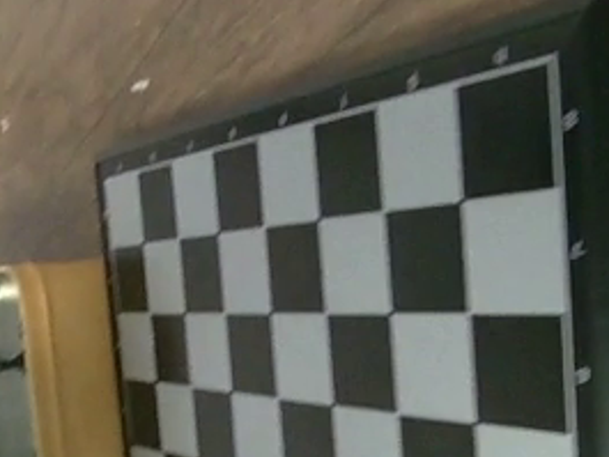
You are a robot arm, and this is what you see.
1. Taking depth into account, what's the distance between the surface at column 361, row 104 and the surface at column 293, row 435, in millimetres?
121 mm
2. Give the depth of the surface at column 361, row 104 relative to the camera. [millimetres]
287 mm
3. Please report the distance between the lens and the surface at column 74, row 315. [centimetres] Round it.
43 cm
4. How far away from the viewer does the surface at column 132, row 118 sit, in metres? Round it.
0.44 m
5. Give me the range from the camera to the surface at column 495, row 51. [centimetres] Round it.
25 cm
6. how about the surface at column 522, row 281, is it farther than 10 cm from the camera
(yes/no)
yes
